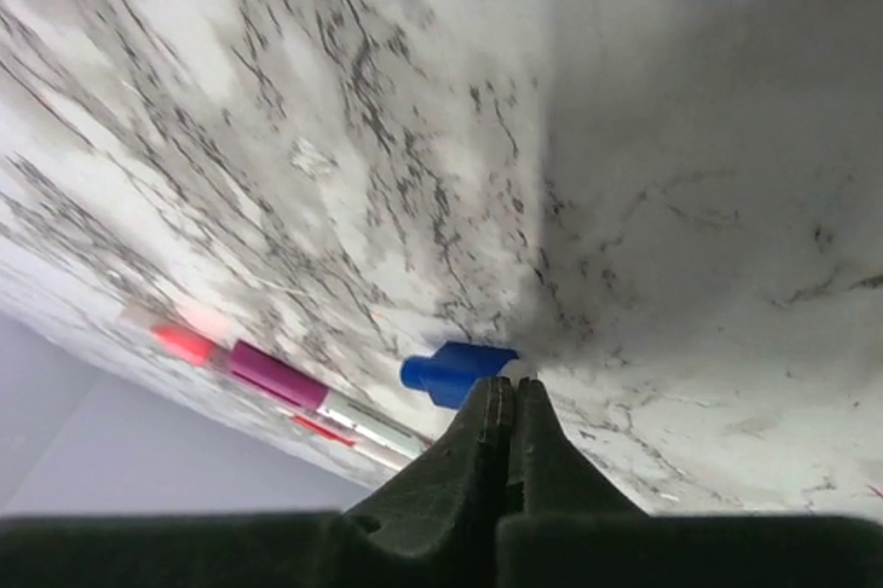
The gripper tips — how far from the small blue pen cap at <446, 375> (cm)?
2.2 centimeters

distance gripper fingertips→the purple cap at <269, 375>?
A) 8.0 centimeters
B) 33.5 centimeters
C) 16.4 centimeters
C

